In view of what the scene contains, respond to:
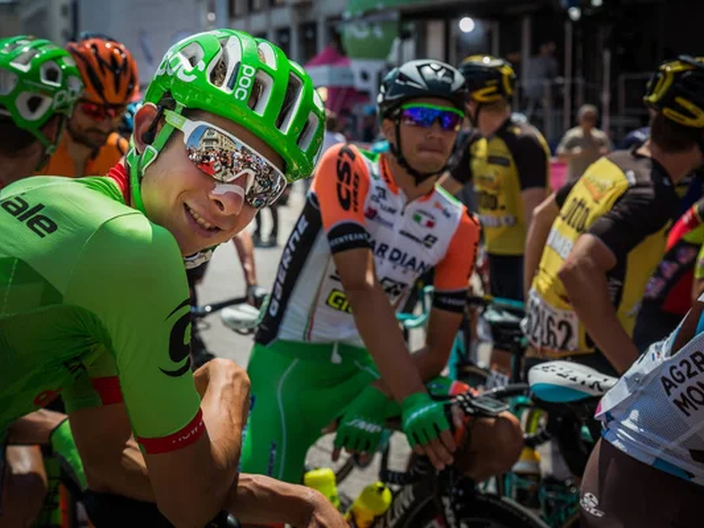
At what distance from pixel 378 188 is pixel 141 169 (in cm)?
169

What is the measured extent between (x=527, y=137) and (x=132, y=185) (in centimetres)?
522

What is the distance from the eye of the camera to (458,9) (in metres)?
26.6

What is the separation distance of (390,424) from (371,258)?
26.5 inches

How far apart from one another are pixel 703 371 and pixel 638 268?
179cm

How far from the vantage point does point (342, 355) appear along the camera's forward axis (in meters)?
3.55

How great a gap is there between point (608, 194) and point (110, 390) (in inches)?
89.5

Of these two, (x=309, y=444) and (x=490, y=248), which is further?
(x=490, y=248)

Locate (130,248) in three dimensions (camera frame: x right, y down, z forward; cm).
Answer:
(-45, -3, 167)

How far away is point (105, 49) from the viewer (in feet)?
17.8

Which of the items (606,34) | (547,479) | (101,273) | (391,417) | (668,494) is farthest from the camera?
(606,34)

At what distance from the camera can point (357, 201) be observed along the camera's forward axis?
133 inches

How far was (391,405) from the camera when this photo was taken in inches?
130

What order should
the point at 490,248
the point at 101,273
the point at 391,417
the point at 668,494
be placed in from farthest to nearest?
the point at 490,248 > the point at 391,417 > the point at 668,494 > the point at 101,273

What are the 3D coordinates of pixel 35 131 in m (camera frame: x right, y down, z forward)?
(-1.56, -0.65, 4.05)

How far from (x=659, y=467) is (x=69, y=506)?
213 cm

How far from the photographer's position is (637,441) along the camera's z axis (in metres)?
2.07

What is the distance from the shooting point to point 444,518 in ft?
10.4

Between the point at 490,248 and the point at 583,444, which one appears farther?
the point at 490,248

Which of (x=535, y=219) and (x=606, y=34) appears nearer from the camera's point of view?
(x=535, y=219)

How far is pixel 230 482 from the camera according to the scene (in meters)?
1.87

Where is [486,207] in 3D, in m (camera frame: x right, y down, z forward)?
(1.14, -0.47, 7.01)

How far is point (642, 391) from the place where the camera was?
2075mm
